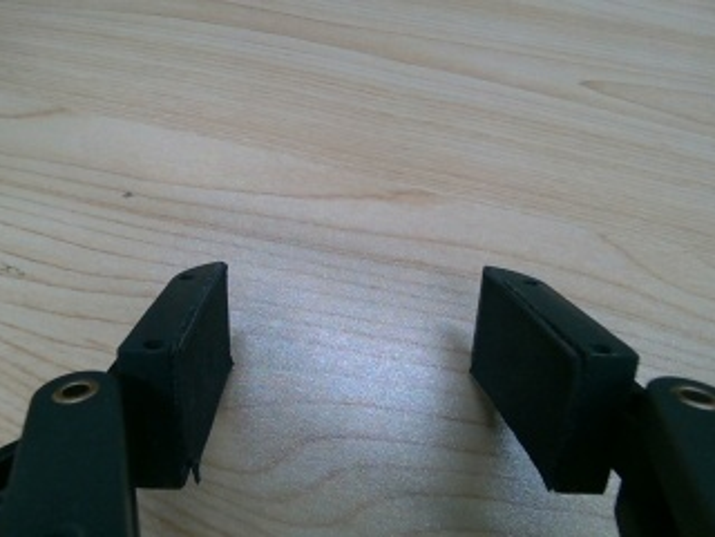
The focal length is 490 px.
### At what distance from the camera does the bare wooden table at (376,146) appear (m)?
0.143 metres, roughly.

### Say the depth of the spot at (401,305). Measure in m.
It's 0.116 metres away.

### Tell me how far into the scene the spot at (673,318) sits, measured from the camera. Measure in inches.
Its depth is about 4.8 inches.

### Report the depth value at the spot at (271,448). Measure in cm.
The camera is 9.7 centimetres from the spot at (271,448).

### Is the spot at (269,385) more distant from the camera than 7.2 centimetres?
Yes.

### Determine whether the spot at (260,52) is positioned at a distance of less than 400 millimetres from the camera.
Yes.

